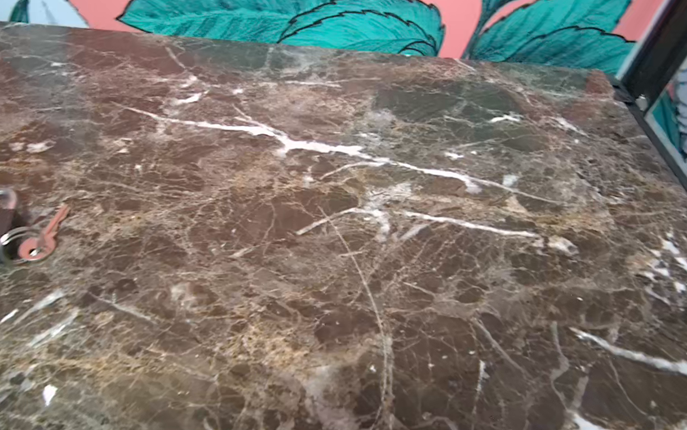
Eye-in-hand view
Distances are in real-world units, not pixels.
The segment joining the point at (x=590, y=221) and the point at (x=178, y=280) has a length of 25.2 cm.
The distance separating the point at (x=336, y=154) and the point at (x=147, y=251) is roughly 13.6 cm.
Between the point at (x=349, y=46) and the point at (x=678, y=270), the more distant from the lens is the point at (x=349, y=46).
